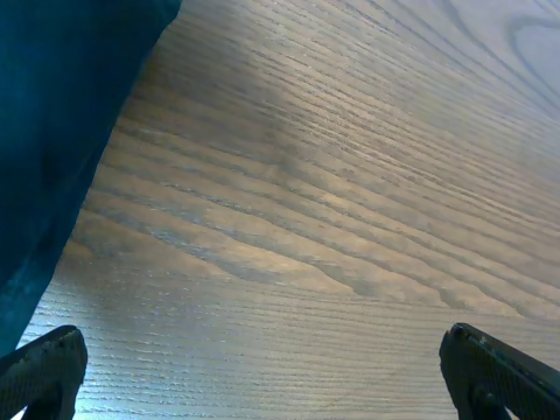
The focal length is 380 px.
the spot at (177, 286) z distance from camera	203 millimetres.
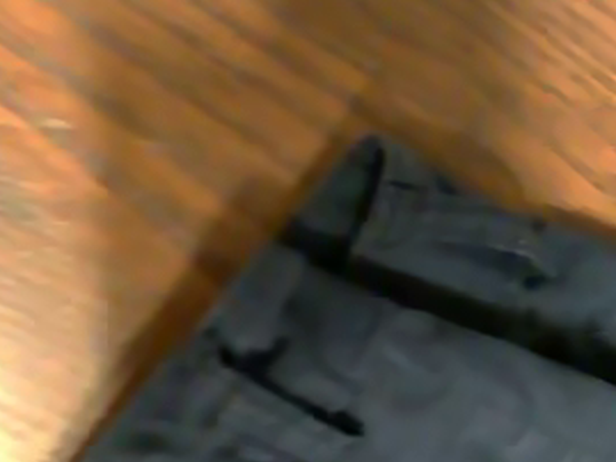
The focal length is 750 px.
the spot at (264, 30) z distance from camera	175 millimetres.
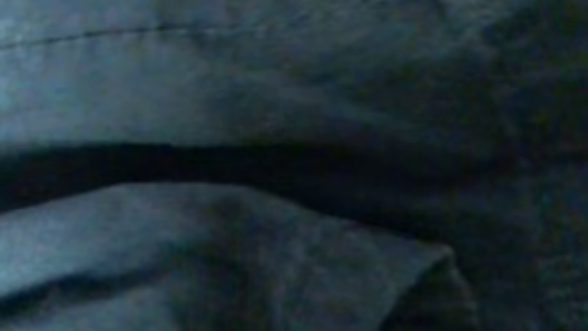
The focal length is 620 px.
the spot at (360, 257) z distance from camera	93 millimetres.
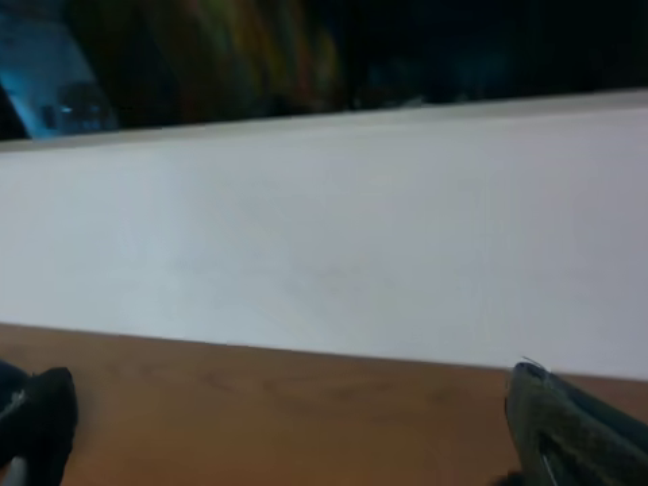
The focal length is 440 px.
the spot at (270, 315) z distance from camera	720 millimetres.
